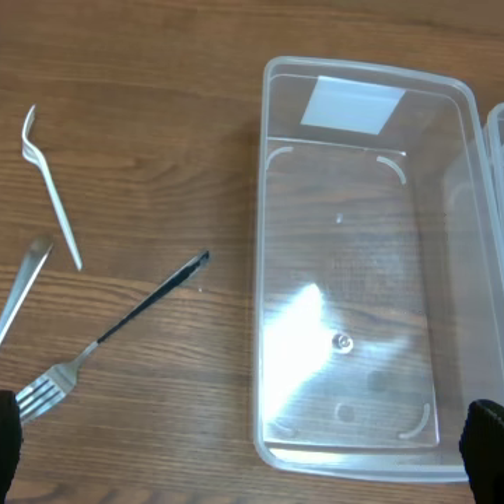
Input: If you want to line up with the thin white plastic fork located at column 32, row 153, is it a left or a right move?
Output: Left
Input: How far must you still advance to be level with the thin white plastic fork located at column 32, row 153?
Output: ~34.9 centimeters
